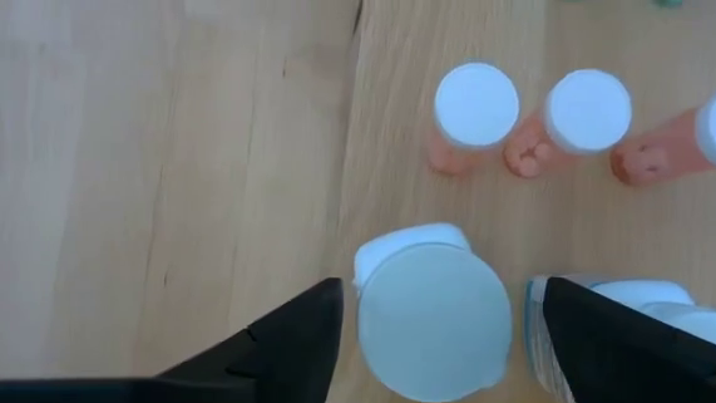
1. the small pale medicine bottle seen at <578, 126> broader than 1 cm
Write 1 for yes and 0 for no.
1
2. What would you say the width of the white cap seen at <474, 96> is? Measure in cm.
2.6
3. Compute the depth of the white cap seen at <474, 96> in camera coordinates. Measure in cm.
12.7
